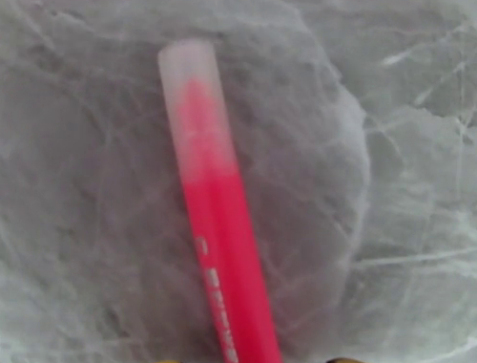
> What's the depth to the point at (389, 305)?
The point at (389, 305) lies at roughly 11.5cm from the camera.
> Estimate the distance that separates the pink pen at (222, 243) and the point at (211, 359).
As the crow flies, the pink pen at (222, 243) to the point at (211, 359) is 4.0cm.
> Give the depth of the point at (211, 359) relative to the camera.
The distance from the camera to the point at (211, 359) is 11.0cm.
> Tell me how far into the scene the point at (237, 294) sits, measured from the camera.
Along the camera's viewing axis, the point at (237, 294) is 9.8cm out.
